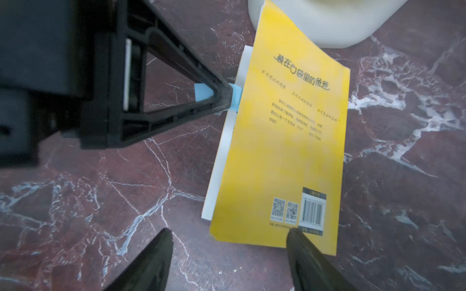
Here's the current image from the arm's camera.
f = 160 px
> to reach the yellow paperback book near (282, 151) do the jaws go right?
Yep
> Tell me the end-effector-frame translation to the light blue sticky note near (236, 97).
0.005 m to the right, then 0.059 m up, then 0.074 m forward
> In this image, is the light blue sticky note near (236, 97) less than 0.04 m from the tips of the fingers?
Nope
